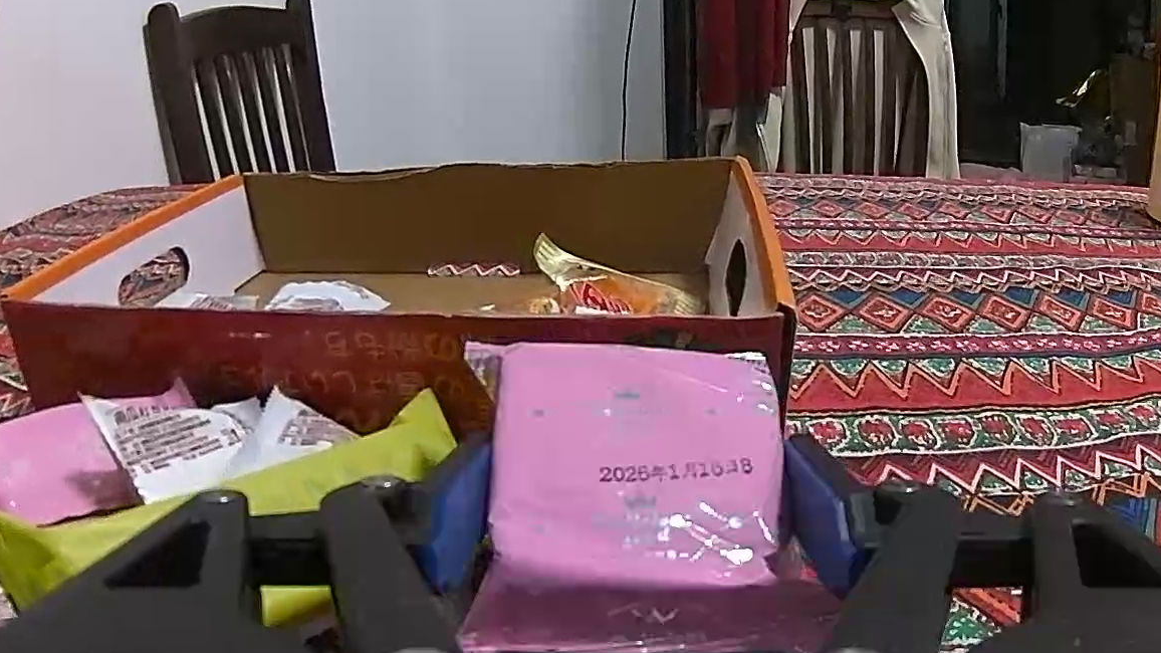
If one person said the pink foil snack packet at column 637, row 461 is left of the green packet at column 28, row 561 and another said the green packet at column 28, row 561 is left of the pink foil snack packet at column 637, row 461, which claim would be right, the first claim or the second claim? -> The second claim
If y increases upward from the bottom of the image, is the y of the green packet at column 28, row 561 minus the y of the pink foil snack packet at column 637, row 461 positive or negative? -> Negative
